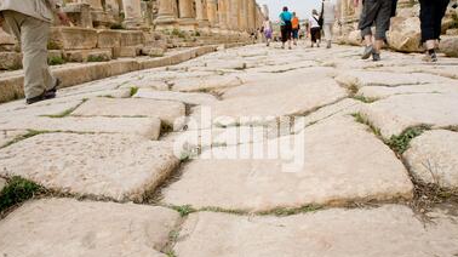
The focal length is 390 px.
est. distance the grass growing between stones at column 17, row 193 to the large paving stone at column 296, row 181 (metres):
1.1
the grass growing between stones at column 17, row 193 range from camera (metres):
1.6
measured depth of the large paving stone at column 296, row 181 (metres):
1.6
